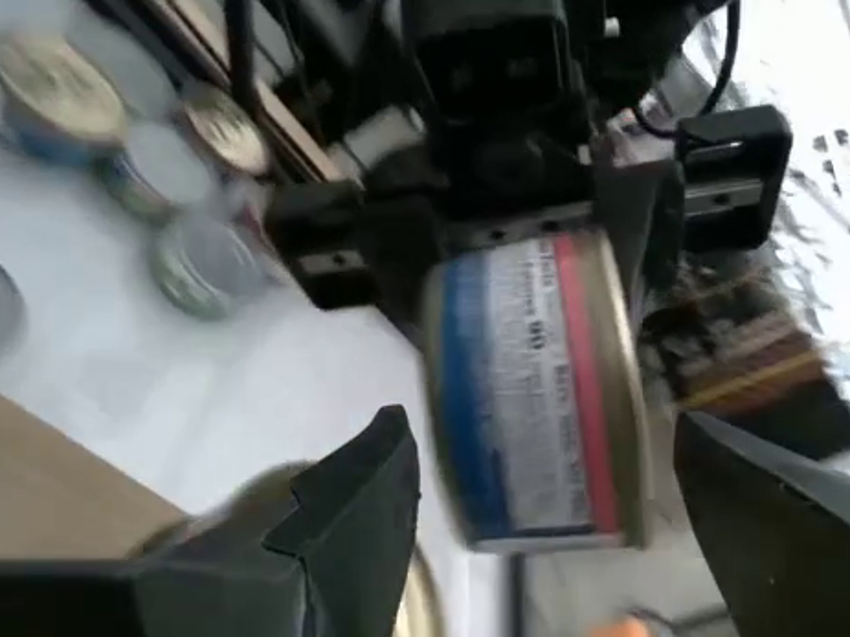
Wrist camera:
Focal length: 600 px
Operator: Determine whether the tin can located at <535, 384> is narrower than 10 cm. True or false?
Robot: True.
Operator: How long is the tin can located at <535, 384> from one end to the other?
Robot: Around 7.2 cm long.
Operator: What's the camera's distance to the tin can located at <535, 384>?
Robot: 13.1 cm, roughly.
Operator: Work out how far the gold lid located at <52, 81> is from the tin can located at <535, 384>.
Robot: Around 45.6 cm, point to point.
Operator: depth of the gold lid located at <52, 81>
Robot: Maybe 40.3 cm.
